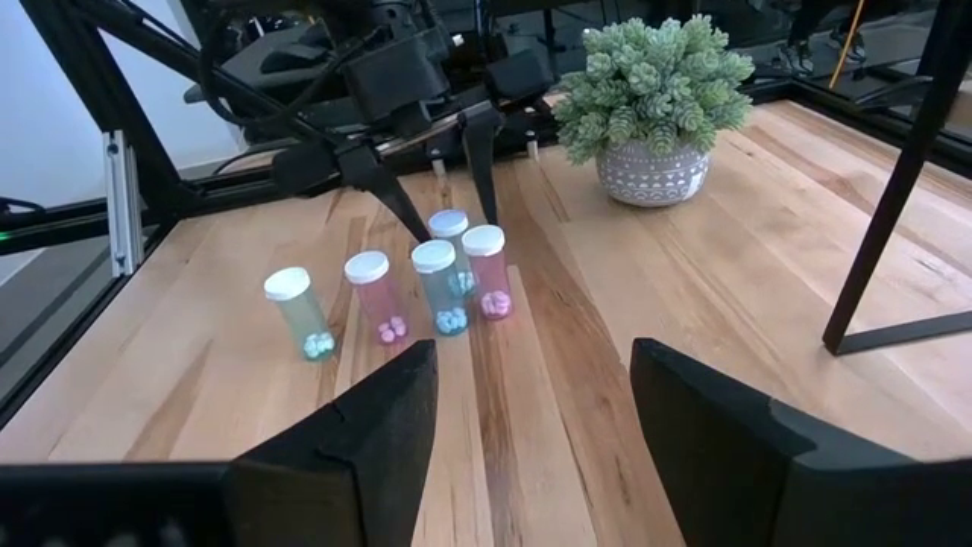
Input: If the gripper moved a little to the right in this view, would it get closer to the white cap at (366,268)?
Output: No
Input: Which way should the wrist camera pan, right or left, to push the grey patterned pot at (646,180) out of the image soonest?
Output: Left
